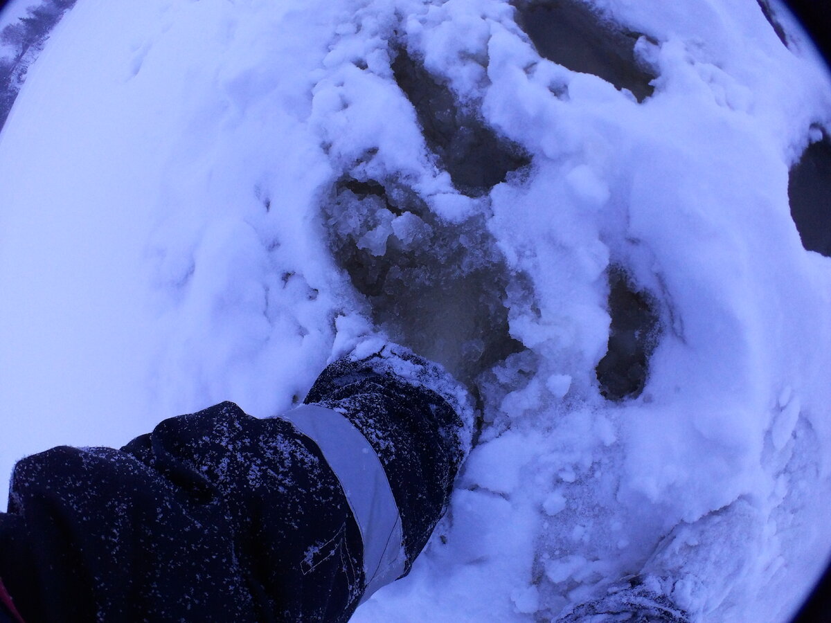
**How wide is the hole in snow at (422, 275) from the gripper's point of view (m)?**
0.191

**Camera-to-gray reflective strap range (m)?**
0.480

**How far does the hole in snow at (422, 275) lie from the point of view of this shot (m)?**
0.736

